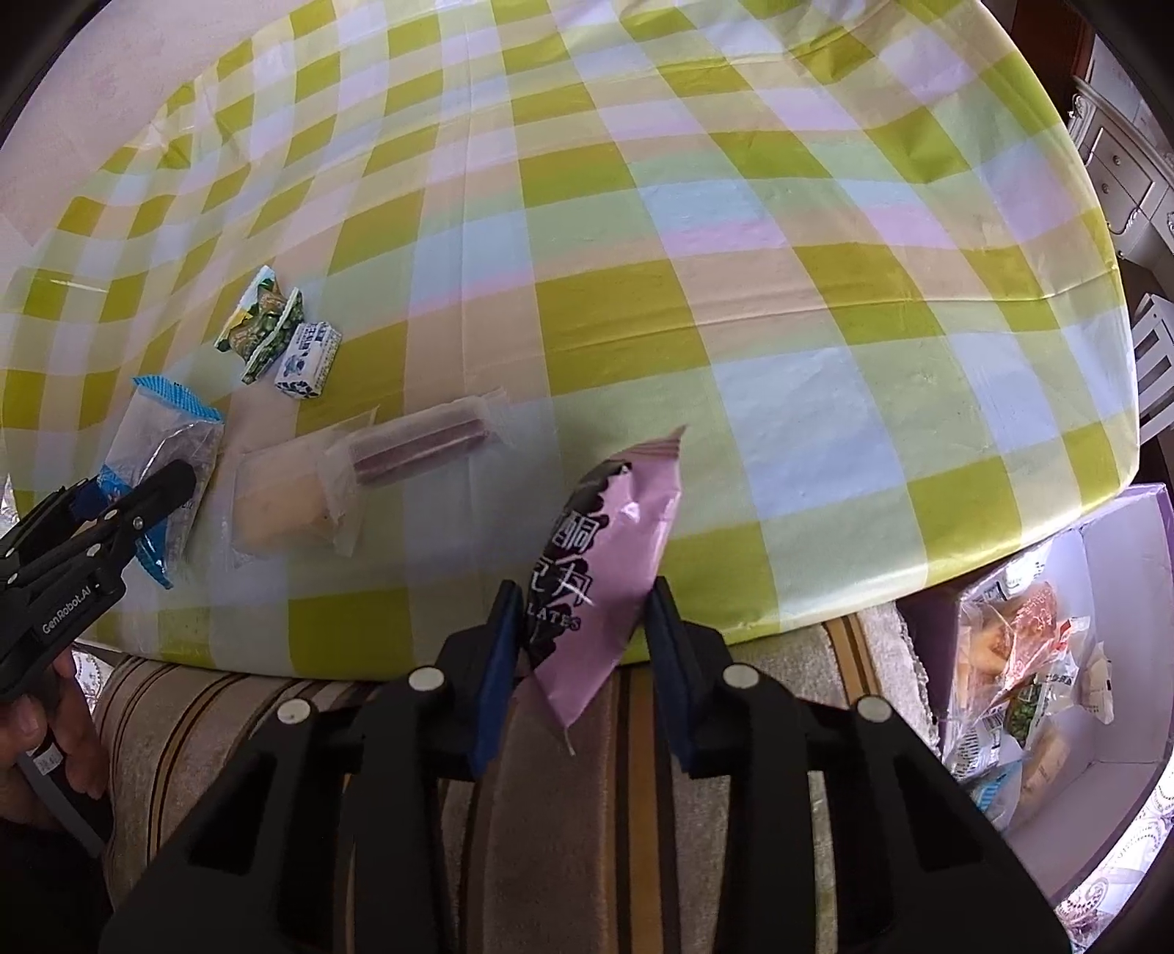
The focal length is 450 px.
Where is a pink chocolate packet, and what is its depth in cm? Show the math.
Location: (593, 577)
Opposite edges: (544, 696), (647, 442)
Size in the image = √((647 - 544)² + (696 - 442)²) = 274 px
Actual size ≈ 6.9 cm
Depth = focal length · actual size / size in the image = 450 · 6.9 / 274 = 11.3 cm
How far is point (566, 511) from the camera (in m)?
0.11
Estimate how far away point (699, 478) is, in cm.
13.6
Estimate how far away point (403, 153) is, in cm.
23.8
